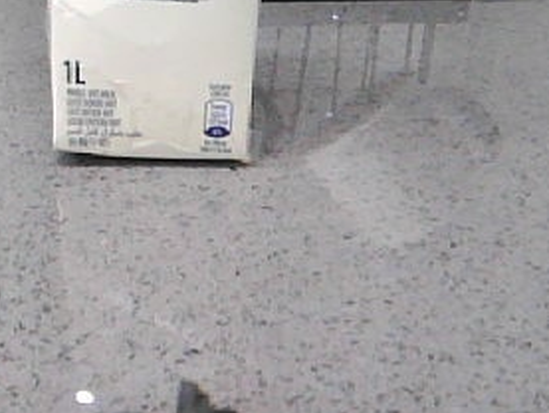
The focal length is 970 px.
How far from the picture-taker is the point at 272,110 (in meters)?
0.423

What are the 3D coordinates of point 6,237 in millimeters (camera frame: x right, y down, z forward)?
(-86, 10, 307)

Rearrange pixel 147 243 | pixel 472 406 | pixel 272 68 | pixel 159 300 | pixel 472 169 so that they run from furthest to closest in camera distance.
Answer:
pixel 272 68
pixel 472 169
pixel 147 243
pixel 159 300
pixel 472 406

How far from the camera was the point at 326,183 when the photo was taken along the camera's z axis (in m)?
0.358

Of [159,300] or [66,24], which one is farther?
[66,24]

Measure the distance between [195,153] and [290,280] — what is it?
3.43 inches

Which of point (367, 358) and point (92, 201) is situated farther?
point (92, 201)

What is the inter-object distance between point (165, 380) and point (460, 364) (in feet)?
0.252

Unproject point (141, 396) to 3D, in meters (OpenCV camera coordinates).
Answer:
(-0.033, 0.047, 0.236)

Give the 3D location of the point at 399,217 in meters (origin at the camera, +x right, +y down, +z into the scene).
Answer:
(0.042, 0.004, 0.335)

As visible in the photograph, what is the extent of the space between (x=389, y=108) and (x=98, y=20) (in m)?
0.149

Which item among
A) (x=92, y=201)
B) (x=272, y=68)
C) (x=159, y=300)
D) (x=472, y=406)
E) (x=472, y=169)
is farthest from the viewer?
(x=272, y=68)

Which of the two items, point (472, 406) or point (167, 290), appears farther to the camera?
point (167, 290)

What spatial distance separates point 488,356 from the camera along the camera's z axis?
0.261 m

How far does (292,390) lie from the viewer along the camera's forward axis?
0.795 feet

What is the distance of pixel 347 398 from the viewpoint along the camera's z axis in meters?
0.241

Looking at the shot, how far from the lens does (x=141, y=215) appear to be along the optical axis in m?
0.327

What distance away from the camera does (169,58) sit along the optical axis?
1.123 ft

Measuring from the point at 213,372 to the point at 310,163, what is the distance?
14.2 cm

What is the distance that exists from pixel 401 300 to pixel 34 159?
156mm

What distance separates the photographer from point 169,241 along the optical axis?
31.1cm

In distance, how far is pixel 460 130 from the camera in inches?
16.20

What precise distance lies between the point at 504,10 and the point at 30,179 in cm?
34.3
